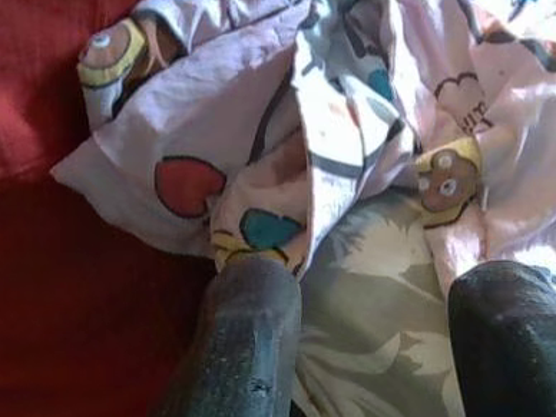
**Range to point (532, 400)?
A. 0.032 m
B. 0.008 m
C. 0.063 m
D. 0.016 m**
C. 0.063 m

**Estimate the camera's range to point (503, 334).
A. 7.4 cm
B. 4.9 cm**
A. 7.4 cm

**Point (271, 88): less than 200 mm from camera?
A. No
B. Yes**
A. No

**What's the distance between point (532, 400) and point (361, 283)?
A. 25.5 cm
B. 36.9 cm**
B. 36.9 cm

